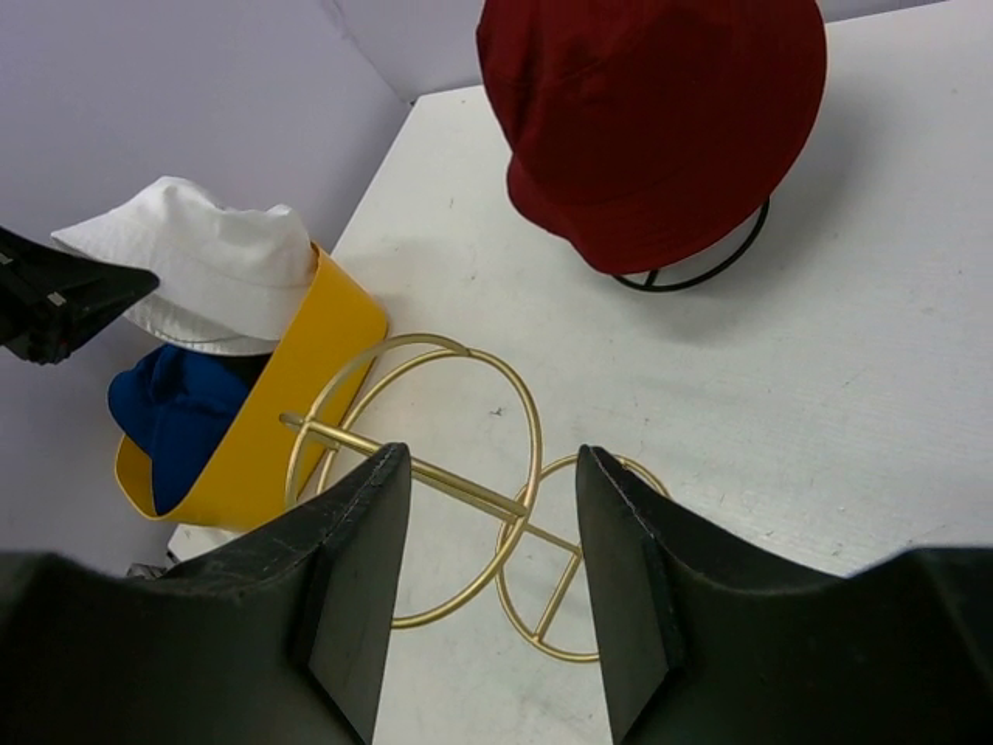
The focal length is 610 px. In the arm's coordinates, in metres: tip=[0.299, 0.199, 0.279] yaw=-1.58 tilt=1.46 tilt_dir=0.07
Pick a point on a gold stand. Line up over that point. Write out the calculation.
Gold stand: at (515, 511)
Spot straight below the gripper: (773, 622)
Offset right in the picture ≈ -0.053 m
Offset up in the picture ≈ 0.023 m
Picture right, in the arm's axes = (cos(yaw), sin(yaw)) = (cos(-1.58), sin(-1.58)) = (-0.009, -1.000)
Picture up, in the arm's axes = (-sin(yaw), cos(yaw)) = (1.000, -0.009)
Move = offset right · picture right + offset up · picture up = -0.053 · (-0.009, -1.000) + 0.023 · (1.000, -0.009) = (0.023, 0.053) m
Goal = tip + move = (0.299, 0.199) + (0.023, 0.053) = (0.322, 0.252) m
Length of the move = √(0.023² + 0.053²) = 0.058 m
Lined up before moving (within 0.02 m)? 0.058 ≥ 0.02, so no
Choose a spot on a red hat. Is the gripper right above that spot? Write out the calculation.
Red hat: at (657, 117)
Spot straight below the gripper: (773, 622)
Offset right in the picture ≈ 0.034 m (measured in the arm's xy plane; from this camera angle, the point appears left of the landing spot)
Offset up in the picture ≈ 0.236 m
Picture right, in the arm's axes = (cos(yaw), sin(yaw)) = (cos(-1.58), sin(-1.58)) = (-0.009, -1.000)
Picture up, in the arm's axes = (-sin(yaw), cos(yaw)) = (1.000, -0.009)
Move = offset right · picture right + offset up · picture up = 0.034 · (-0.009, -1.000) + 0.236 · (1.000, -0.009) = (0.236, -0.036) m
Goal = tip + move = (0.299, 0.199) + (0.236, -0.036) = (0.535, 0.163) m
Length of the move = √(0.236² + (-0.036)²) = 0.239 m
Lined up (within 0.02 m)? 0.239 ≥ 0.02, so no
